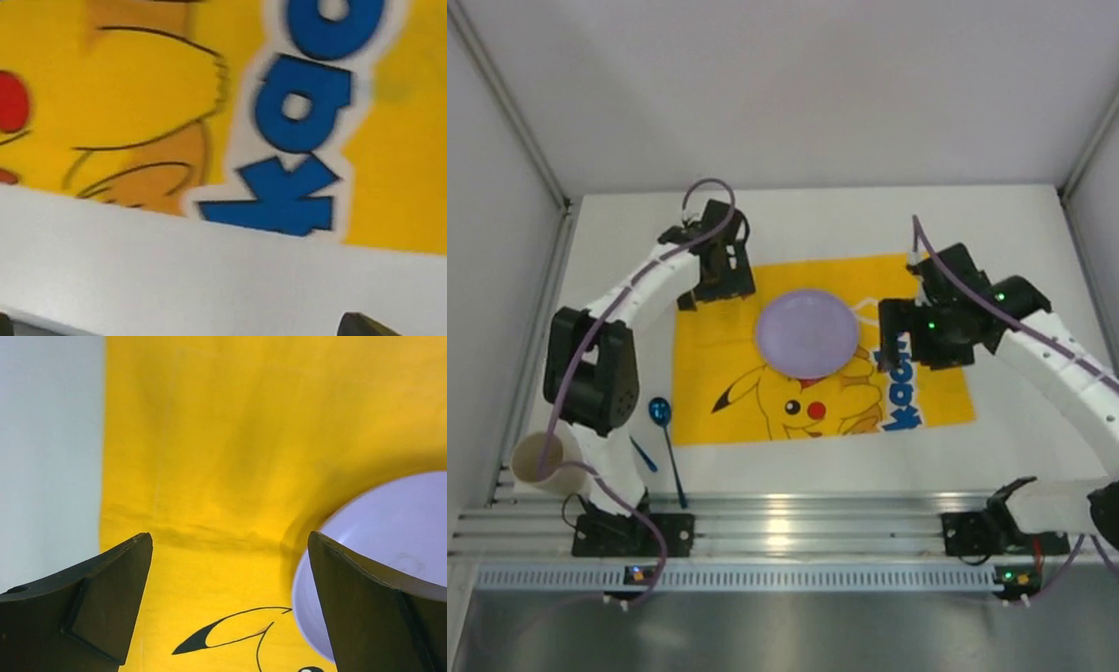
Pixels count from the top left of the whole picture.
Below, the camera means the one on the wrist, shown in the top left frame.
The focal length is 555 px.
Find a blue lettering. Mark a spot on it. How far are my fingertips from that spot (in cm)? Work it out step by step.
Where the fingertips would meet: pixel (173, 321), depth ≈ 14.9 cm
Blue lettering: pixel (315, 72), depth ≈ 25.6 cm
Forward = object depth − fingertip depth = 25.6 − 14.9 = 10.7 cm
Right of the fingertips ≈ 6.3 cm
Down from the fingertips ≈ -10.1 cm
Distance = √(forward² + right² + down²) = √(10.7² + 6.3² + (-10.1)²) = 16.0 cm
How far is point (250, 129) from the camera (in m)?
0.277
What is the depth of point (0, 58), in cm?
29.5
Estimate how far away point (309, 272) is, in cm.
30.6
